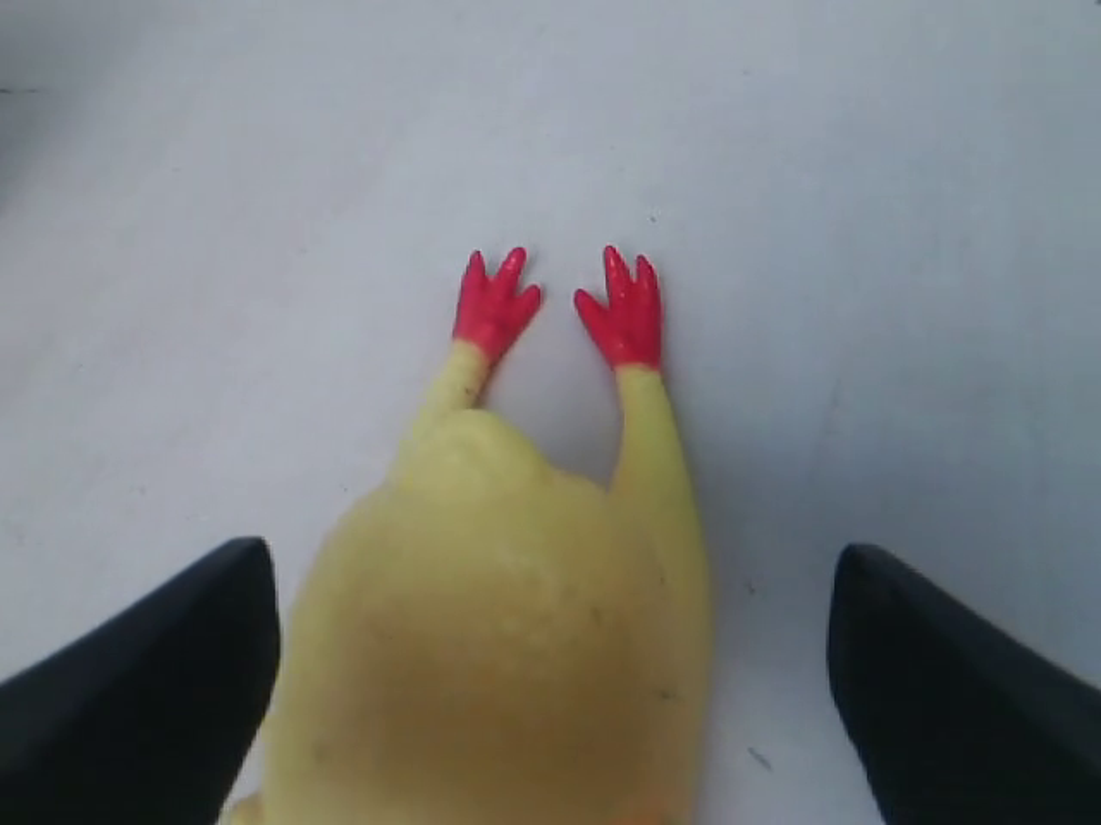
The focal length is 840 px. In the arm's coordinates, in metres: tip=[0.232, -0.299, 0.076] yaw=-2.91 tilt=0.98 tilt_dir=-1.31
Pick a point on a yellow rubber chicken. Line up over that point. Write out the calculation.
Yellow rubber chicken: pixel (499, 653)
Spot straight below the gripper: (563, 655)
Gap right in the picture ≈ -0.010 m
Gap up in the picture ≈ 0.000 m
Picture right, in the arm's axes = (cos(yaw), sin(yaw)) = (cos(-2.91), sin(-2.91)) = (-0.973, -0.230)
Picture up, in the arm's axes = (-sin(yaw), cos(yaw)) = (0.230, -0.973)
Move = gap right × picture right + gap up × picture up = -0.010 × (-0.973, -0.230) + 0.000 × (0.230, -0.973) = (0.010, 0.002) m
Goal = tip + move = (0.232, -0.299) + (0.010, 0.002) = (0.242, -0.297) m
Length of the move = √(0.010² + 0.002²) = 0.010 m
Already lined up (within 0.02 m)? 0.010 < 0.02, so yes
